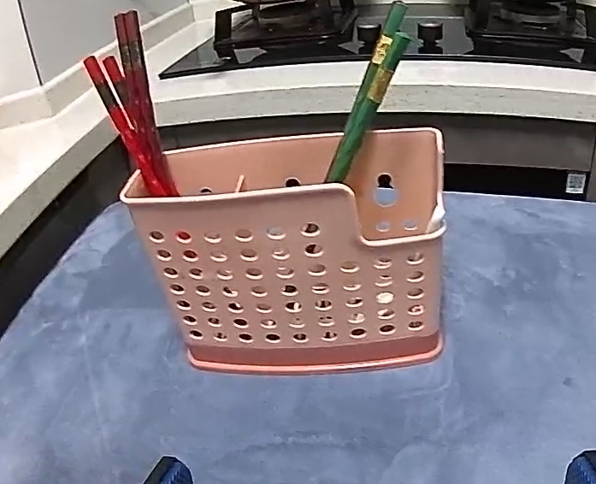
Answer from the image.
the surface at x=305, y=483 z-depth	292 millimeters
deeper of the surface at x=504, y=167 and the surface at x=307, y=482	The surface at x=504, y=167
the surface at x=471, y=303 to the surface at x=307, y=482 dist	187 millimeters
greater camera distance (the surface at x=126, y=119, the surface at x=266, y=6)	The surface at x=266, y=6
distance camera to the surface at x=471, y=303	388 millimeters
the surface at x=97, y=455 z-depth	333 millimeters
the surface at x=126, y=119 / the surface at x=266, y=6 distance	716 millimeters
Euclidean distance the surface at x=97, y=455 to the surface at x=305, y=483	153 millimeters
